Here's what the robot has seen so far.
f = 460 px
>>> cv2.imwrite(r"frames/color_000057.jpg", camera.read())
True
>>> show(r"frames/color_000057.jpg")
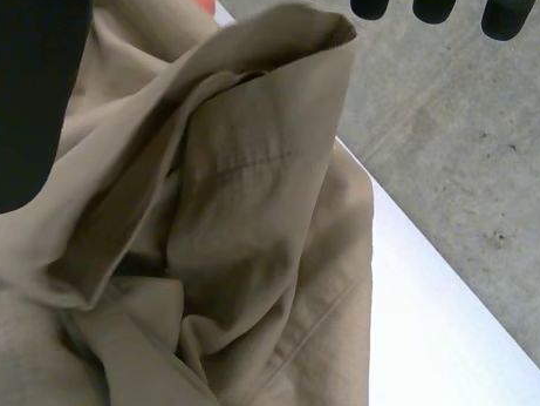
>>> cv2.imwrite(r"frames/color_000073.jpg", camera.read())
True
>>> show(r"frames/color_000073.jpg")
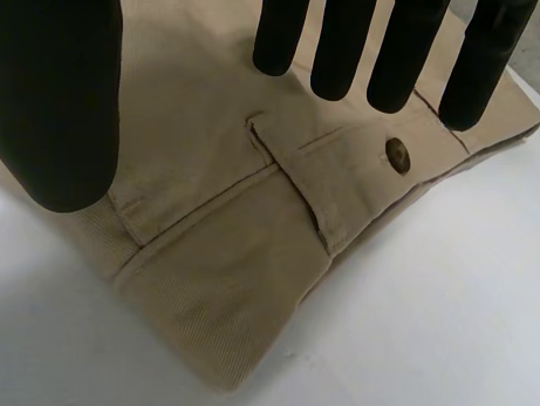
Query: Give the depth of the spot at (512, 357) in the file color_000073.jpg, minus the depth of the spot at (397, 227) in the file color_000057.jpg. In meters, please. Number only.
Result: -0.358
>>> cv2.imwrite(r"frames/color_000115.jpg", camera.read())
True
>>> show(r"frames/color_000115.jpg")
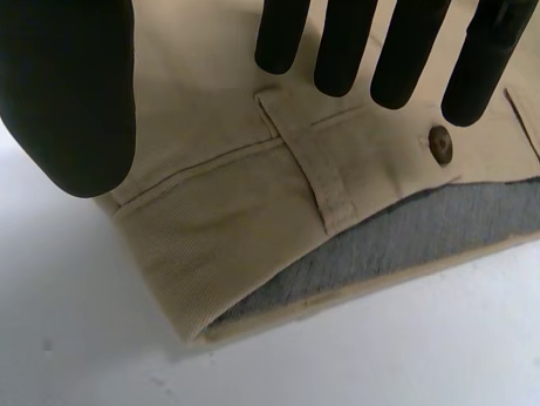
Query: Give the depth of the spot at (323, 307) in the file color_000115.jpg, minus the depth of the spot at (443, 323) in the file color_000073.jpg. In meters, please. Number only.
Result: -0.051
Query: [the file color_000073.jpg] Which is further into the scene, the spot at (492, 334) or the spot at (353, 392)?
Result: spot at (492, 334)
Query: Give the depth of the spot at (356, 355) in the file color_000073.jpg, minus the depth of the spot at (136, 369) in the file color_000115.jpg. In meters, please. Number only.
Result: 0.049
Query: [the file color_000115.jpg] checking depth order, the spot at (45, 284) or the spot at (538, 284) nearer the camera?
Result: spot at (45, 284)
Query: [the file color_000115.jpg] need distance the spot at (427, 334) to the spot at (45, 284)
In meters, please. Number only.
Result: 0.147
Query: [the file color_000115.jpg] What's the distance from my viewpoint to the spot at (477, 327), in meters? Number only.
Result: 0.201
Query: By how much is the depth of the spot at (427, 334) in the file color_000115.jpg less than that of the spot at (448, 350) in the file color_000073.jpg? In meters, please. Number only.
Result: 0.032
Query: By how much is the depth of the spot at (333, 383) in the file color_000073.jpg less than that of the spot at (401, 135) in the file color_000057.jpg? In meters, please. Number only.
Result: 0.476
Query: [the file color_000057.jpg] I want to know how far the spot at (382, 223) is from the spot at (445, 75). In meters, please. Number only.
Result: 0.231
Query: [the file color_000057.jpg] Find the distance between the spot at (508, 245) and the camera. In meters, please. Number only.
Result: 0.593
